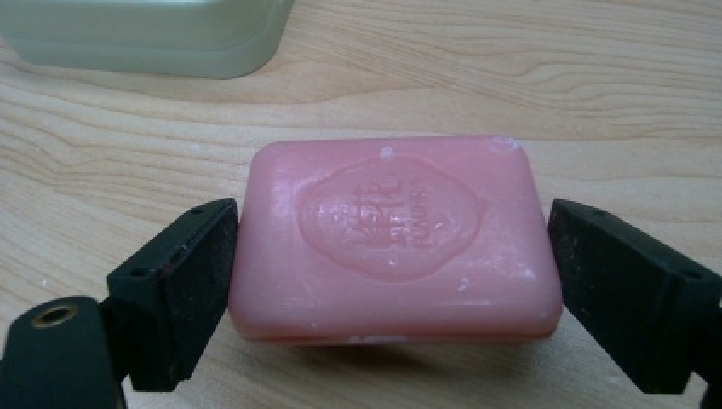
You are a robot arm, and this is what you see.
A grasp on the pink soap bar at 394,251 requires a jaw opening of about 4.5 cm.
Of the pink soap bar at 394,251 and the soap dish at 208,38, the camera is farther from the soap dish.
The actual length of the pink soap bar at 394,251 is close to 6.7 cm.
